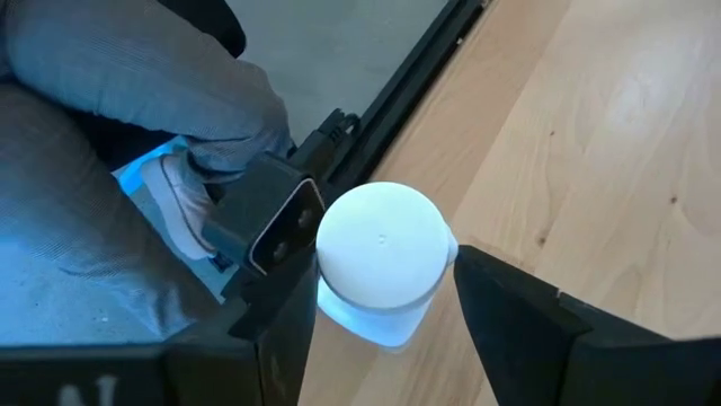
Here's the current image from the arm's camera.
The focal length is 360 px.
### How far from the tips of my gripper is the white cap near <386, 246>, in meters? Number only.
0.006

